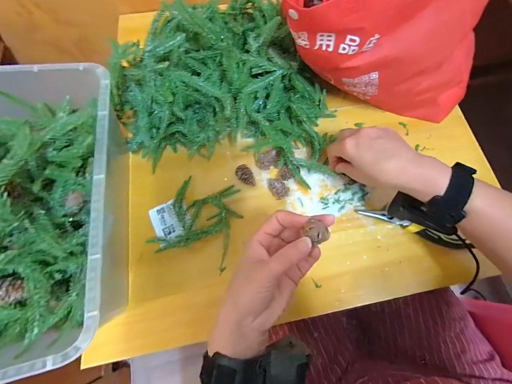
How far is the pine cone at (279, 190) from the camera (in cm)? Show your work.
Endpoints: (268, 188), (289, 188)
Real size ≈ 3.1 cm
Size in the image = 289 − 268 = 21 px
Focal length ≈ 270 px
Depth = focal length × real size ÷ size in the image = 270 × 3.1 ÷ 21 = 39.9 cm
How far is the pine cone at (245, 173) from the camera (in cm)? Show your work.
Endpoints: (239, 164), (251, 186)
Real size ≈ 3.6 cm
Size in the image = √((251 − 239)² + (186 − 164)²) = 25 px
Depth = focal length × real size ÷ size in the image = 270 × 3.6 ÷ 25 = 38.9 cm
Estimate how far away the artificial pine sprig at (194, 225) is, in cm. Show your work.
Endpoints: (190, 177), (165, 251)
Real size ≈ 10.7 cm
Size in the image = √((190 − 165)² + (251 − 177)²) = 78 px
Depth = focal length × real size ÷ size in the image = 270 × 10.7 ÷ 78 = 37.0 cm
